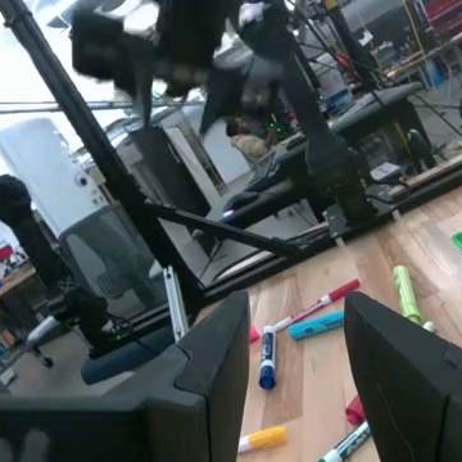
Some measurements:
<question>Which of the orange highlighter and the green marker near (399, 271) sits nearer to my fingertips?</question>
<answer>The orange highlighter</answer>
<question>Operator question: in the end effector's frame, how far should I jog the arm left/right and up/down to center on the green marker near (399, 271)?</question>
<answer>Right 6.4 inches / down 6.6 inches</answer>
